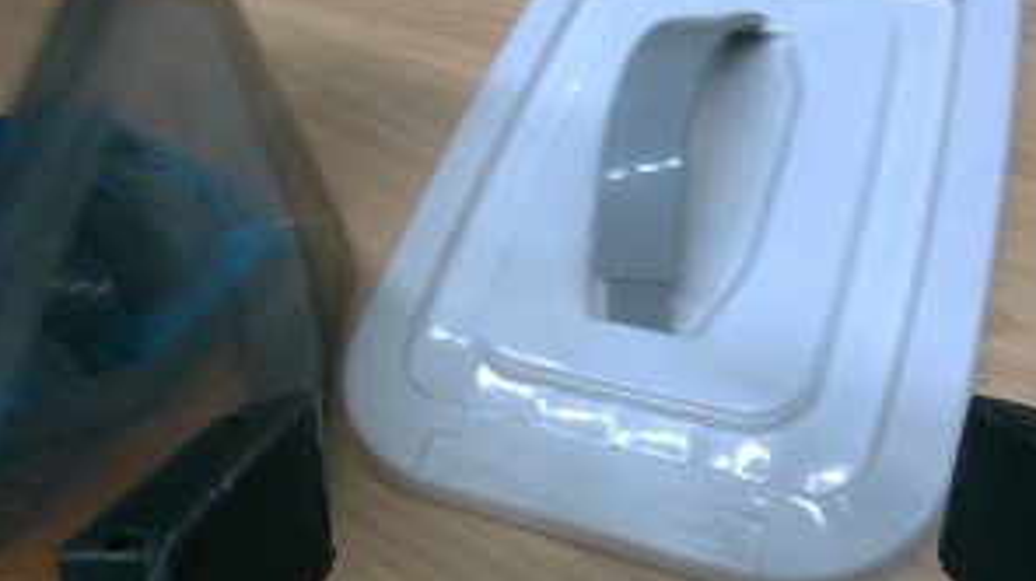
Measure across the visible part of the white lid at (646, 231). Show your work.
True span ≈ 17.0 cm
Edges: (433, 183), (982, 309)
Span in pixels = sqrt((982 - 433)^2 + (309 - 183)^2) = 563 px
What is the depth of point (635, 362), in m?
0.21
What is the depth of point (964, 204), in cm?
21.3
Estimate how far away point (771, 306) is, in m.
0.21
